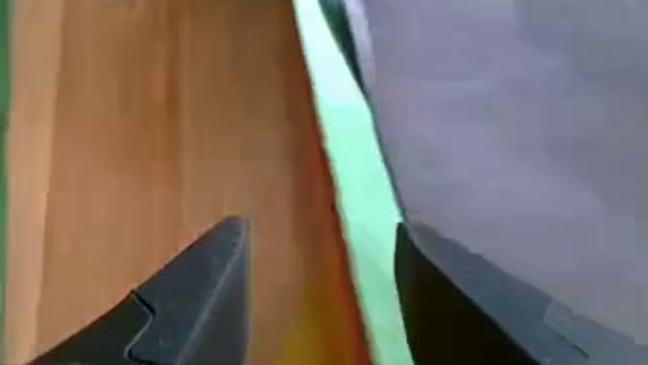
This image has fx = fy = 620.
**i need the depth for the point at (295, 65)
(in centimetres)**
The point at (295, 65) sits about 15.8 centimetres away.

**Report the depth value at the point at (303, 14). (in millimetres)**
Estimated at 162 millimetres.

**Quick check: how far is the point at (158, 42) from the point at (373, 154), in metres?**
Just about 0.060 metres.

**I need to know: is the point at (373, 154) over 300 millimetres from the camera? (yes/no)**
no

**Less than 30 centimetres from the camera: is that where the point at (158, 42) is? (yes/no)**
yes

